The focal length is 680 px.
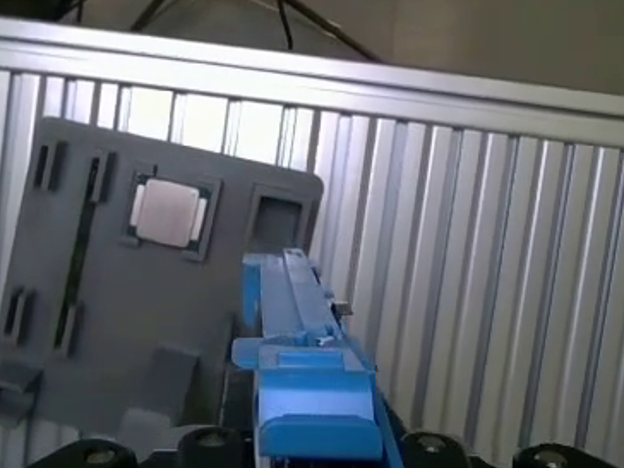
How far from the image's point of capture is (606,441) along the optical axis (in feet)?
1.722

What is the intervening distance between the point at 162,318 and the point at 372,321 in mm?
151

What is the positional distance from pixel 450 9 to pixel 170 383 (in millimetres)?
1078

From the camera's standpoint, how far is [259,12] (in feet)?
4.072

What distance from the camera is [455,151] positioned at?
1.654ft

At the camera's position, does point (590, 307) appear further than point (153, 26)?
No

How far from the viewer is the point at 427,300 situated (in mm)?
506

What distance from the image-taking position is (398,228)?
19.68 inches

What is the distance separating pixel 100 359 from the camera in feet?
1.556

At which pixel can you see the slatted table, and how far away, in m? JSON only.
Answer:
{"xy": [546, 278], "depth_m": 0.515}

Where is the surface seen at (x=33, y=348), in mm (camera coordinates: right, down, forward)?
(-195, 81, 464)

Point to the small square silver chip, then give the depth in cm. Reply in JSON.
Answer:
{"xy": [172, 211], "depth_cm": 46.2}

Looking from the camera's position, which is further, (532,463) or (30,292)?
(30,292)

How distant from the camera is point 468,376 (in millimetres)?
512

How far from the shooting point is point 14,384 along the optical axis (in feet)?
1.458

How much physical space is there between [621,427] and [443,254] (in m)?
0.179

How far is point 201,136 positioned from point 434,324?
21.6 cm

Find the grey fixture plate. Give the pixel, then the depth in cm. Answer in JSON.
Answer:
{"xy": [59, 330], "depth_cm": 45.8}

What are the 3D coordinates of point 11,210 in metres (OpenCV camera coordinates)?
(-0.215, -0.017, 0.466)

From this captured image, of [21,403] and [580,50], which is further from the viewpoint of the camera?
[580,50]
